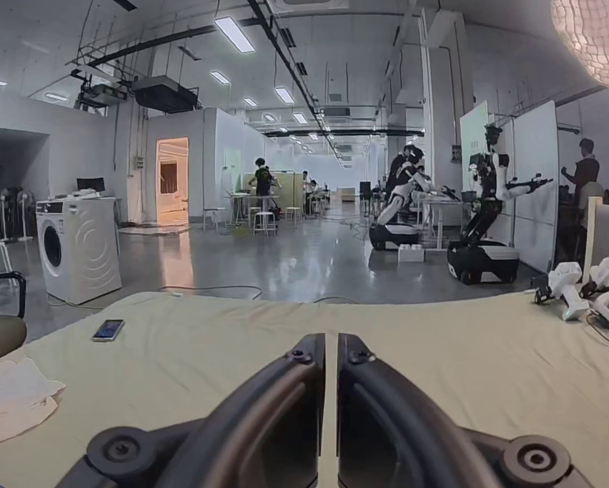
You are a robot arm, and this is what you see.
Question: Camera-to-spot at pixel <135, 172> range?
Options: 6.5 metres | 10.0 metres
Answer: 6.5 metres

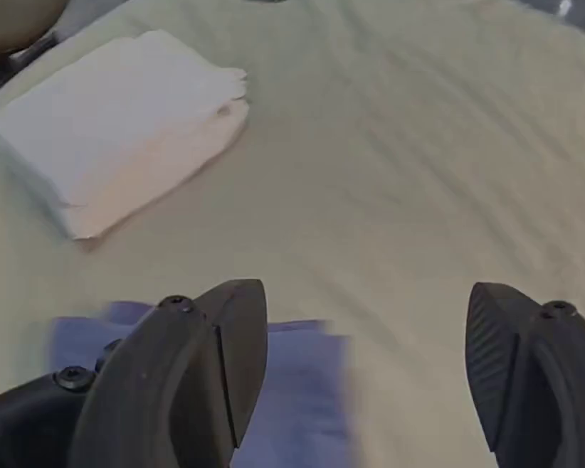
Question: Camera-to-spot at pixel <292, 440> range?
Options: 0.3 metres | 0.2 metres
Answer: 0.3 metres

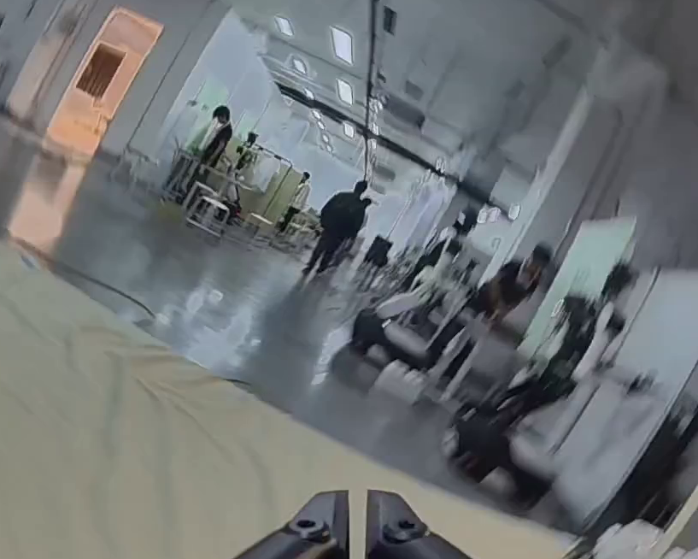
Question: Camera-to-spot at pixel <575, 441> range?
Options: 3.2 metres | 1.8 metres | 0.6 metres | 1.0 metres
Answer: 3.2 metres

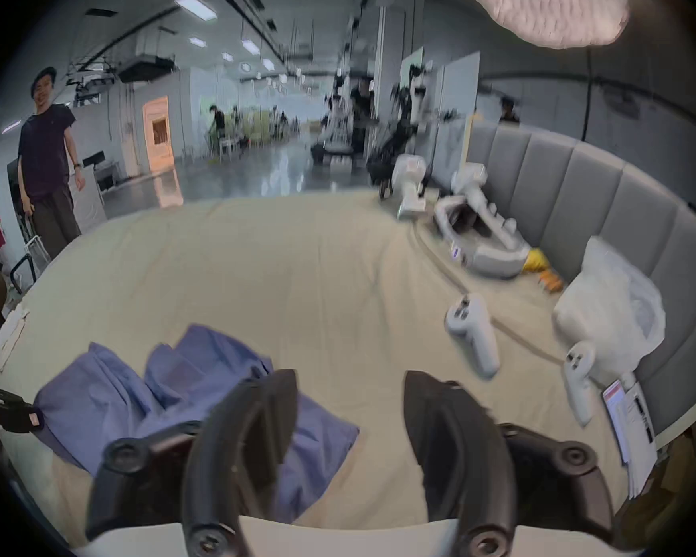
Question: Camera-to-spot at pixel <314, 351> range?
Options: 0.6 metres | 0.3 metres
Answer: 0.3 metres

